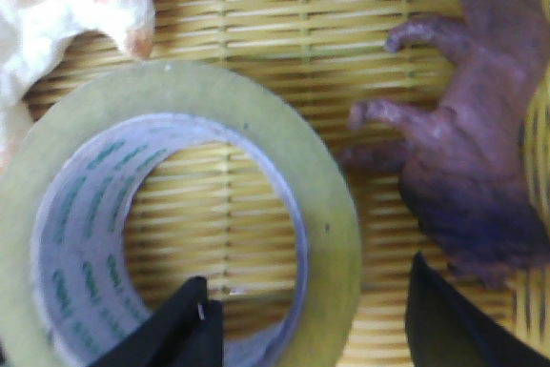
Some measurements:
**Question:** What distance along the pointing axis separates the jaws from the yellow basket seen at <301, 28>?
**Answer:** around 94mm

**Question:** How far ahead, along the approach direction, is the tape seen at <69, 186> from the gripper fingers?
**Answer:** around 35mm

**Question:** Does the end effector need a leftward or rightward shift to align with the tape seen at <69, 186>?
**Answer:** left

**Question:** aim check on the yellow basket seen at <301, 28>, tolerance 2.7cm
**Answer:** nope

